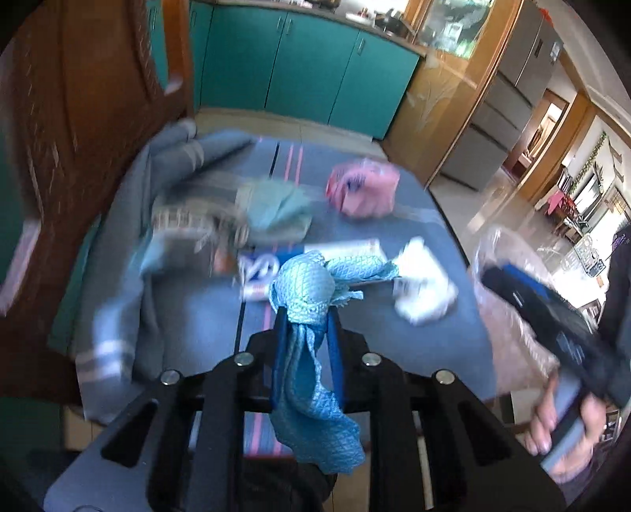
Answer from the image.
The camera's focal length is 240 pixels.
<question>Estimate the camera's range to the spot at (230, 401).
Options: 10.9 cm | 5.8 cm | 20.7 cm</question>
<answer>5.8 cm</answer>
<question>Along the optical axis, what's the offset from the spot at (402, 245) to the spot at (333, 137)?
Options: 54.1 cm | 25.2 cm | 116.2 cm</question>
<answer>116.2 cm</answer>
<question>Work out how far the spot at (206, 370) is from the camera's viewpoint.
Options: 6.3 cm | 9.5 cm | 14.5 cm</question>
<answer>14.5 cm</answer>
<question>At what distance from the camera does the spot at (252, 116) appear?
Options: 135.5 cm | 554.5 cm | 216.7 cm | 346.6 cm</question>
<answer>135.5 cm</answer>
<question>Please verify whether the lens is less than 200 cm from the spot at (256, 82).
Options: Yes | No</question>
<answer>Yes</answer>
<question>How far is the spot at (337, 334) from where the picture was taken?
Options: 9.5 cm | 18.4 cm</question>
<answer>9.5 cm</answer>
